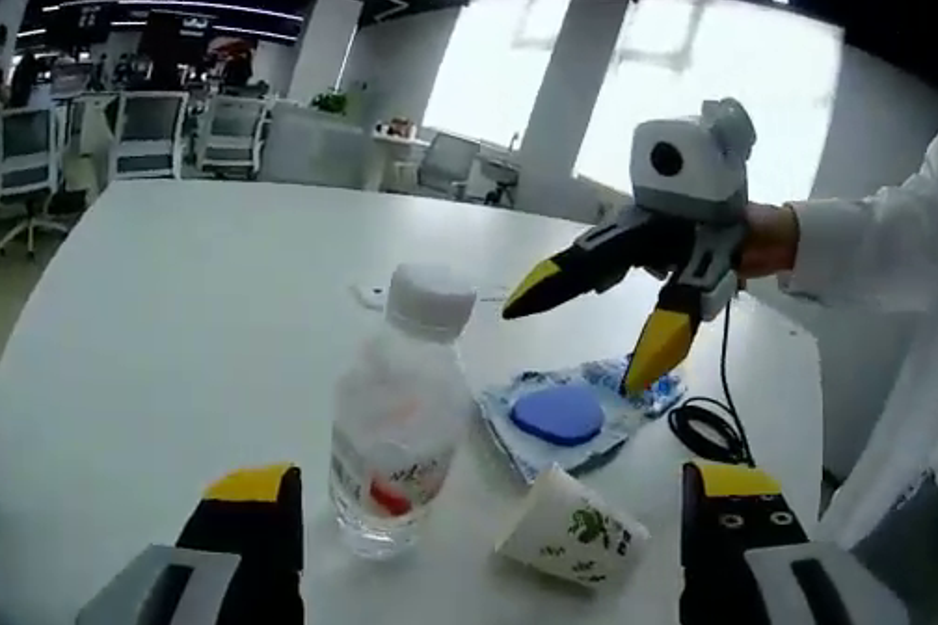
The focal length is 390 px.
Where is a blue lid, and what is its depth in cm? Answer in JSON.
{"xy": [561, 413], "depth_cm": 36.9}
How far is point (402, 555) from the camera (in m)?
0.200
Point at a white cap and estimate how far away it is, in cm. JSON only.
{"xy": [432, 300], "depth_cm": 13.6}
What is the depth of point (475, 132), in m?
3.839
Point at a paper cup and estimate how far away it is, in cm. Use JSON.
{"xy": [568, 534], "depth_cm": 19.4}
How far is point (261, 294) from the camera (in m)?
0.404
